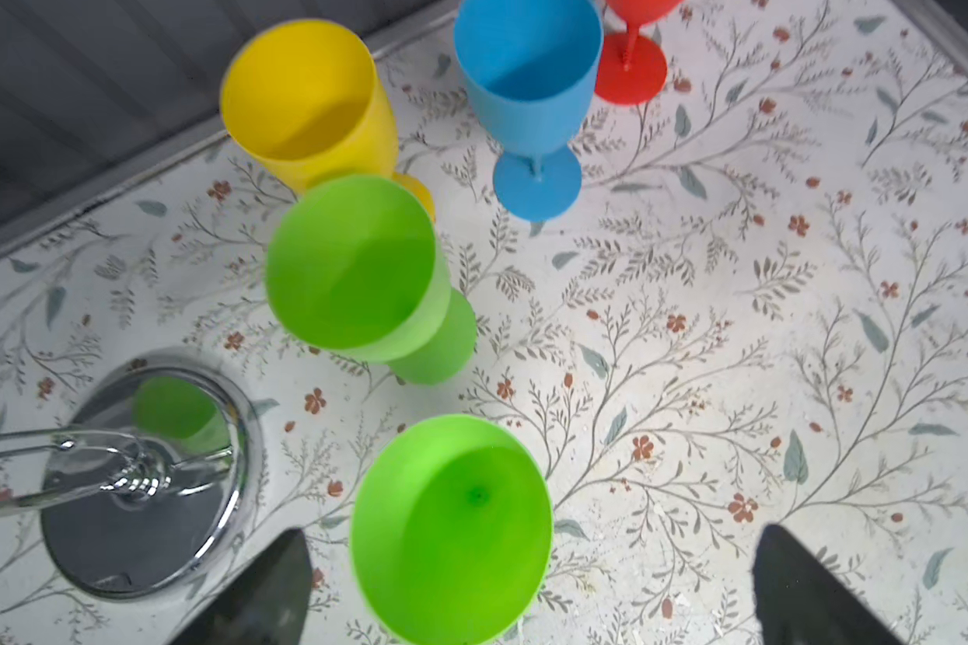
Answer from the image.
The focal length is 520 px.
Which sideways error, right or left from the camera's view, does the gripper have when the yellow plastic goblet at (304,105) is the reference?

Right

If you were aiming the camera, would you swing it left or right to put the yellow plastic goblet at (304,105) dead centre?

Left

